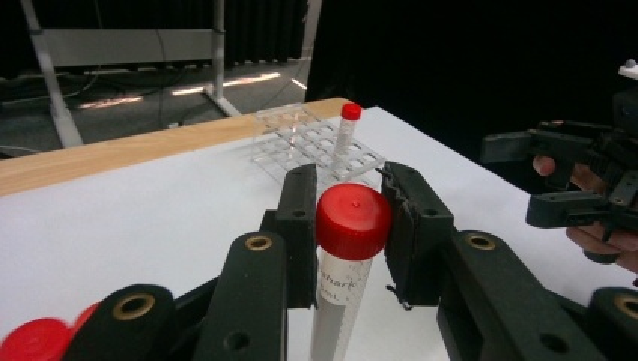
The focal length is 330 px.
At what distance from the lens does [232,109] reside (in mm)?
1793

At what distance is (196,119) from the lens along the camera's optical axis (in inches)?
66.27

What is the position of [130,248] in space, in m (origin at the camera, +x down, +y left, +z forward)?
(0.063, 0.176, 0.303)

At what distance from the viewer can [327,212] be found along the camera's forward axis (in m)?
0.09

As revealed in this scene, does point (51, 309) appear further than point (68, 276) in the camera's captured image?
No

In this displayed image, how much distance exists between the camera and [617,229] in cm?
22.9

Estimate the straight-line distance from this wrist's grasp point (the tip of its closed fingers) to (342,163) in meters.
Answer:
0.25

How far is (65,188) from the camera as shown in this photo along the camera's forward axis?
0.34m

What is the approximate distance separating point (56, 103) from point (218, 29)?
0.79m

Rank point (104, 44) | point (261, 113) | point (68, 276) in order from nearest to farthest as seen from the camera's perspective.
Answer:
point (68, 276) → point (261, 113) → point (104, 44)

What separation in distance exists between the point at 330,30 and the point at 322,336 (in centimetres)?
152.3

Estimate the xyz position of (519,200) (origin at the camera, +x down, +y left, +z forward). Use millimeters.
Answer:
(30, -309, 500)

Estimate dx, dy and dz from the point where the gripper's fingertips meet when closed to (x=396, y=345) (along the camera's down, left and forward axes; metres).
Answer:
(0.133, -0.057, 0.166)

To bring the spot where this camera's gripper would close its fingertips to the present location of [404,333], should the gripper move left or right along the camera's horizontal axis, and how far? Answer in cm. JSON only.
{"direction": "right", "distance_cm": 6.6}

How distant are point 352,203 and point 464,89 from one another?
1120 millimetres

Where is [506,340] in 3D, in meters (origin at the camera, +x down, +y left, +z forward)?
(0.021, -0.025, 0.043)

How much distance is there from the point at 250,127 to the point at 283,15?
6.899ft

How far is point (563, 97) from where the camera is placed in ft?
2.71

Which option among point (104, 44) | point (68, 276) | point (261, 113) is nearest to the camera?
point (68, 276)

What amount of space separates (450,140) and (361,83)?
53.8 centimetres

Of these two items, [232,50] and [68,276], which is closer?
[68,276]

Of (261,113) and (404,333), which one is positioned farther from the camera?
(261,113)

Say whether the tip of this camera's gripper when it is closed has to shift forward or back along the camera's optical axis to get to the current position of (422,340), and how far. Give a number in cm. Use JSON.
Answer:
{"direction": "forward", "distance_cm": 17.4}

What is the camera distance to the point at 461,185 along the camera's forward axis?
50.4cm

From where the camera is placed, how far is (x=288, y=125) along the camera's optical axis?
40.5 cm

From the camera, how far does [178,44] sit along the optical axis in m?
1.60

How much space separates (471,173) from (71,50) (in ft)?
5.31
